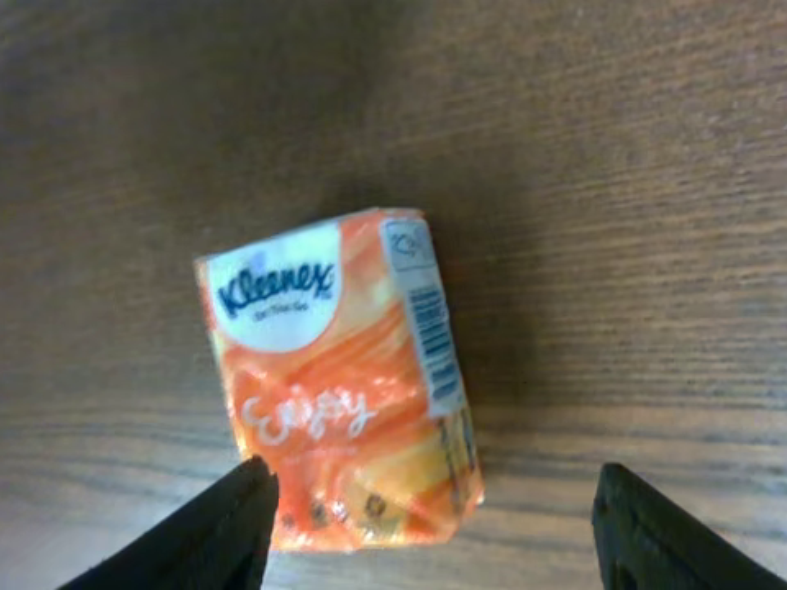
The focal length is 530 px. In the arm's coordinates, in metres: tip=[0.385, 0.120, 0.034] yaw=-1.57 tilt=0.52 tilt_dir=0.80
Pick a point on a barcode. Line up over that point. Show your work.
Barcode: at (433, 335)
Where the gripper would land: (478, 440)
Offset right in the picture ≈ -0.010 m
Offset up in the picture ≈ 0.023 m
Picture right, in the arm's axes = (cos(yaw), sin(yaw)) = (cos(-1.57), sin(-1.57)) = (0.001, -1.000)
Picture up, in the arm's axes = (-sin(yaw), cos(yaw)) = (1.000, 0.001)
Move = offset right × picture right + offset up × picture up = -0.010 × (0.001, -1.000) + 0.023 × (1.000, 0.001) = (0.023, 0.010) m
Target = tip + move = (0.385, 0.120) + (0.023, 0.010) = (0.408, 0.130) m
Length of the move = √(0.023² + 0.010²) = 0.025 m
Lined up already (within 0.02 m)? 0.025 ≥ 0.02, so no
